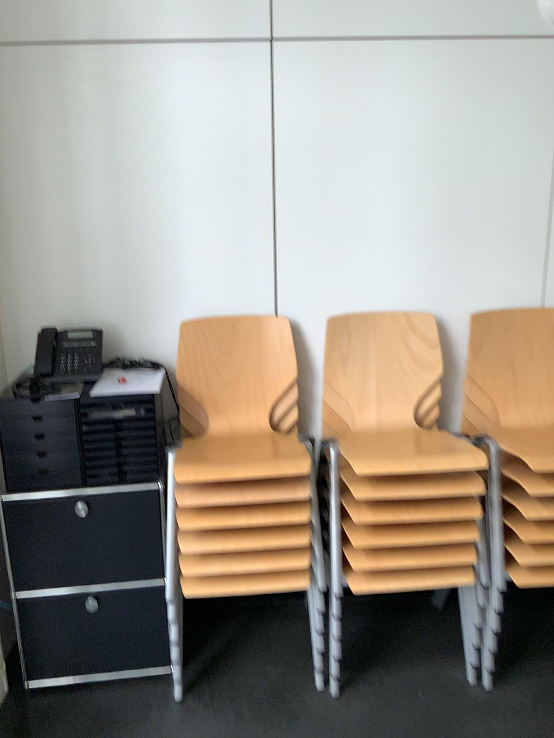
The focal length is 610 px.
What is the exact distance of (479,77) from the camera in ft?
6.87

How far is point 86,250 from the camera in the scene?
219 cm

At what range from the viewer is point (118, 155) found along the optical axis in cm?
212

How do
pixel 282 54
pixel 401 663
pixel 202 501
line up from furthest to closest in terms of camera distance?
1. pixel 401 663
2. pixel 282 54
3. pixel 202 501

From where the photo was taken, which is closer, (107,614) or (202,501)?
(202,501)

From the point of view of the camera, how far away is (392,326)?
2227 millimetres

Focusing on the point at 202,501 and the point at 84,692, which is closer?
the point at 202,501

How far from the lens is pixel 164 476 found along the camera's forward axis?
2.06 meters

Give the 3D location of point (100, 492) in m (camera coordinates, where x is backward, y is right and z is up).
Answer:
(-1.95, -0.55, -0.42)

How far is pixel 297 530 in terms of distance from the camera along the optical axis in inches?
74.4

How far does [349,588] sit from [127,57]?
1900mm

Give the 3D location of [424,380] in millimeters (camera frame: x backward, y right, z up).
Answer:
(-2225, 537, -71)

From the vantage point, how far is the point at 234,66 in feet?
6.78

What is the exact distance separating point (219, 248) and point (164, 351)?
0.43 metres

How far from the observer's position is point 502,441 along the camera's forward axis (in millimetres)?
2066

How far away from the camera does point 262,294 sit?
7.39 feet

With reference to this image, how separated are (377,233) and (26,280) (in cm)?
128

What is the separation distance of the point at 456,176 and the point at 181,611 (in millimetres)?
1952

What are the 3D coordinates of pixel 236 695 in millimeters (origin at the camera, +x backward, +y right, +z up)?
(-2094, -134, -1139)

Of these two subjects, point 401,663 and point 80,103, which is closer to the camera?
point 80,103

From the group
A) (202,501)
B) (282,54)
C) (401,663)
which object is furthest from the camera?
(401,663)

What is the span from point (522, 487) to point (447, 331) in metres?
0.62

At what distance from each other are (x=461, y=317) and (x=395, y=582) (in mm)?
981
